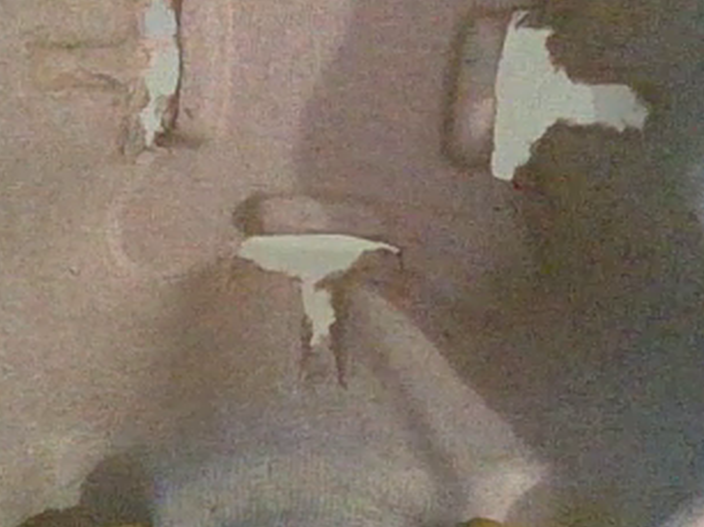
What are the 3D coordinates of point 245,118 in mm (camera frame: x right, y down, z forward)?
(-15, -20, 123)

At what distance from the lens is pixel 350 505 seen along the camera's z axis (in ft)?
0.304

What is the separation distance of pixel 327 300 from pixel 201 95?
0.033 m

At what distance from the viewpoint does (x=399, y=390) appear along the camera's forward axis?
104mm

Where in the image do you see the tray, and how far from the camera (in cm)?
[316, 164], 12.5 cm

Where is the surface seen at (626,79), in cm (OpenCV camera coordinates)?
(3.1, -2.1, 10.2)

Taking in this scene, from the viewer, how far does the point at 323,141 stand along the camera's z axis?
0.125 metres

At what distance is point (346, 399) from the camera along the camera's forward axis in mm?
103

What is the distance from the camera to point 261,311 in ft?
0.379

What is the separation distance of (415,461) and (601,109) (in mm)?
46

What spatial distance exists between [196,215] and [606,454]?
0.200ft

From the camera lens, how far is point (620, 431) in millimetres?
98

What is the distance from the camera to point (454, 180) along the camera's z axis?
0.123m

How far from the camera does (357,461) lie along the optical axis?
0.096m

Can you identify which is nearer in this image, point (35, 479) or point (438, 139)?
point (35, 479)

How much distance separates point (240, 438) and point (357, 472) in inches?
0.53
